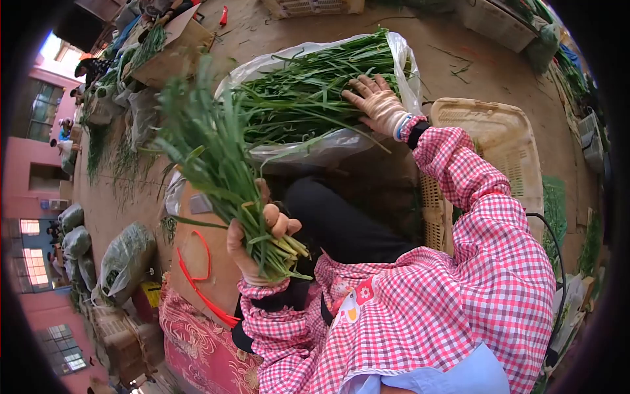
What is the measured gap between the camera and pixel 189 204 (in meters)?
0.689

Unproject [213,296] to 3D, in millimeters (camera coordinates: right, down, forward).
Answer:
(-369, 371, 642)

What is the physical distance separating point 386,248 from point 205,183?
374 mm

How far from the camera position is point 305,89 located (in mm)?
469

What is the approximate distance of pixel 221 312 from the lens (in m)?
0.627

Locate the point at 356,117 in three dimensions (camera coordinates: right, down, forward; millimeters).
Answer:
(114, -200, 456)

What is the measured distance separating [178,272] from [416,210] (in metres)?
1.068

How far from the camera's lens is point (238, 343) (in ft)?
1.499

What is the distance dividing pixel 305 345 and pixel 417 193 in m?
0.732

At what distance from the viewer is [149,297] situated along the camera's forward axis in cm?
95.0

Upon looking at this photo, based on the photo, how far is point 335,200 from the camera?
45.2 cm

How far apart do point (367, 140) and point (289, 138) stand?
0.651ft

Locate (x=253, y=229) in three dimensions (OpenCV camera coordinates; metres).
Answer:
(-0.072, 0.039, 0.252)

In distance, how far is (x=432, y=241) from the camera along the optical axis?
62.0cm

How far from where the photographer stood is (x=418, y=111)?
1.202 ft

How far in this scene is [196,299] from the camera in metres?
0.668
